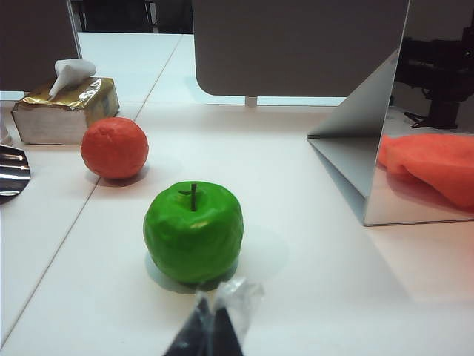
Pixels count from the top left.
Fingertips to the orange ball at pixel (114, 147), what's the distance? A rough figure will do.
0.31m
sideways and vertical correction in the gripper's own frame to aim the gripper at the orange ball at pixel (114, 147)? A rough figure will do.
left by 0.13m / down by 0.07m
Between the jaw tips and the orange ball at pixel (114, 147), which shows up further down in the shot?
the jaw tips
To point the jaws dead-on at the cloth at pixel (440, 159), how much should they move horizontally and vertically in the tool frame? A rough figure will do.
right by 0.19m / down by 0.06m
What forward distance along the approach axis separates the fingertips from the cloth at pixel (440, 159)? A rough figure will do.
0.22m
